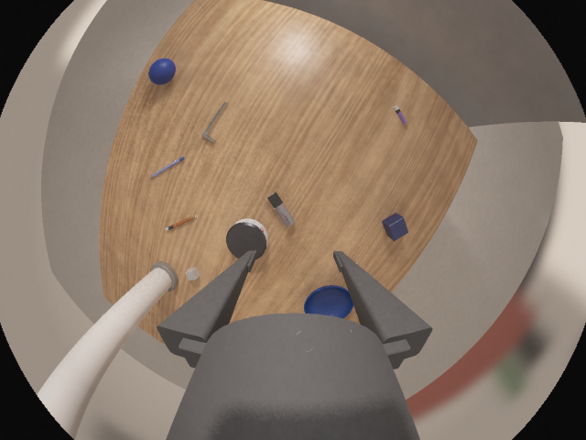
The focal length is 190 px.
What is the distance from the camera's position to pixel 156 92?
314 millimetres

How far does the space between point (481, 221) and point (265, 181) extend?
2242 millimetres

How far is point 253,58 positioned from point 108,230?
643 millimetres

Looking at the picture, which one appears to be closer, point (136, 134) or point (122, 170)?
point (136, 134)

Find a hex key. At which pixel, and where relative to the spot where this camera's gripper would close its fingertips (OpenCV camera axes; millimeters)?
[211,124], offset (-166, -222, 177)

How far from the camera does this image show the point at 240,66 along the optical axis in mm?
306

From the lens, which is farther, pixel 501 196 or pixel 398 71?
pixel 501 196

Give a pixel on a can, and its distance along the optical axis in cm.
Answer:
(247,237), 37.0 cm

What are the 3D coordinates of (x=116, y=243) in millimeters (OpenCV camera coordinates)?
(-560, 74, 429)

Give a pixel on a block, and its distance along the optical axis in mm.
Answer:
[395, 226], 353 mm

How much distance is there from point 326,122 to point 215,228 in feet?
1.057

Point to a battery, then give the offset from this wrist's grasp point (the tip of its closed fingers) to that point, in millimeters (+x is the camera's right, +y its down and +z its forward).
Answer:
(281,209), offset (-24, -48, 210)

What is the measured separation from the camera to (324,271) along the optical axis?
16.80 inches

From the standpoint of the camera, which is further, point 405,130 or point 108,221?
point 108,221

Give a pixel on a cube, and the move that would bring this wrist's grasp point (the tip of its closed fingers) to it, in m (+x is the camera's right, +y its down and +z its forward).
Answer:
(192, 273), offset (-0.245, 0.102, 0.255)

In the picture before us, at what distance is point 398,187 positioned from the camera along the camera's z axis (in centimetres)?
37.0

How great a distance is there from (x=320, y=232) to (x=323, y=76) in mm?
327

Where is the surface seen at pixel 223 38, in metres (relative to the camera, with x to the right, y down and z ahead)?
(-0.157, -0.412, 0.281)

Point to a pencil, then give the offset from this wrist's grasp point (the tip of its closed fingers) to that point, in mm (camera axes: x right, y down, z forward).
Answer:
(179, 223), offset (-264, -21, 237)

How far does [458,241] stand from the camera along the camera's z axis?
55.14 inches

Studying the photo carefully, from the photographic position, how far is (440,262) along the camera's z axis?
146.3 centimetres

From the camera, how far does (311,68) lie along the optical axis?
30.6 cm

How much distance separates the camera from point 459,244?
1.408 meters
